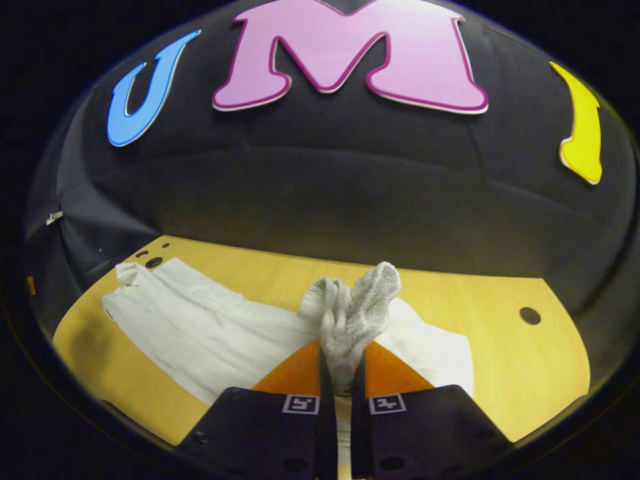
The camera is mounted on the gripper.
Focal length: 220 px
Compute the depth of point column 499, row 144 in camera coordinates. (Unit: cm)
about 19.7 cm
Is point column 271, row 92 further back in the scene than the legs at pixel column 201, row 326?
no
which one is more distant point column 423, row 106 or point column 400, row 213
point column 400, row 213
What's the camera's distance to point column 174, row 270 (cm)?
about 38.0 cm
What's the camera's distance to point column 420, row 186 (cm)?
about 28.5 cm
